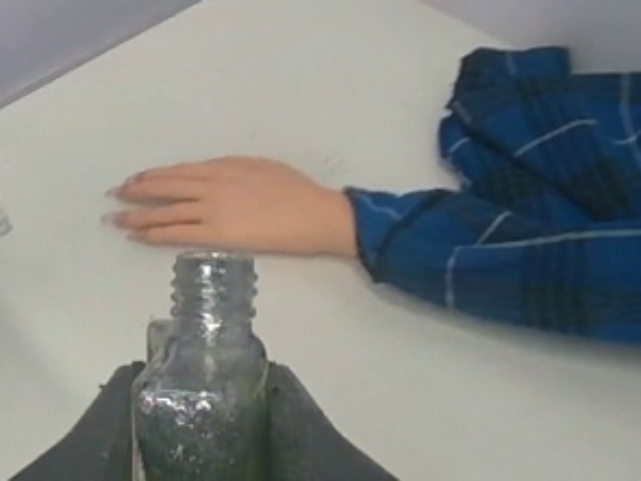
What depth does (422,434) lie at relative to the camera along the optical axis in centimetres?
52.8

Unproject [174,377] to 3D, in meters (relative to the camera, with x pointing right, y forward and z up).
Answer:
(-0.019, 0.109, -0.018)

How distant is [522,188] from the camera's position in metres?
0.63

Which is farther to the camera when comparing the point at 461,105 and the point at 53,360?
the point at 461,105

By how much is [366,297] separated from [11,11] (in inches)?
18.22

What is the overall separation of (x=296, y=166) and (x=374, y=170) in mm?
62

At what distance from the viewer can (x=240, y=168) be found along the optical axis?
637 mm

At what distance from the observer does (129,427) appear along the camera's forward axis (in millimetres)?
112

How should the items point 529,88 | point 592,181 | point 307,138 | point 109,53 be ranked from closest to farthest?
point 592,181, point 529,88, point 307,138, point 109,53

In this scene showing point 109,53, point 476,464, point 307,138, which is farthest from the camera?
point 109,53

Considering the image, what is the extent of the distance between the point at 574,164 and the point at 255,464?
53.8 centimetres

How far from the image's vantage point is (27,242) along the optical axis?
63.8 centimetres

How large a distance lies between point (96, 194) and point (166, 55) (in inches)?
7.55

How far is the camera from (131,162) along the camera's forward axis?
0.70m

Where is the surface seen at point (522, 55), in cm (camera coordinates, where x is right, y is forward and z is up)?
(16.3, 73.2, 15.1)

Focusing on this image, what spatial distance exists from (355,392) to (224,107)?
312 millimetres

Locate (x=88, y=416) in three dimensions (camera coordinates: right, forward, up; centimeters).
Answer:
(-3.2, 11.4, -2.4)

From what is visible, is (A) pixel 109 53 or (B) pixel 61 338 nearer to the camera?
(B) pixel 61 338

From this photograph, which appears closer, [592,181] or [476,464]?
[476,464]

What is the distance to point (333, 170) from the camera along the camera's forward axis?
2.259 ft

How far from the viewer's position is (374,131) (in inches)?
28.39

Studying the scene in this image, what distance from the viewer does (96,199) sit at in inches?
26.37
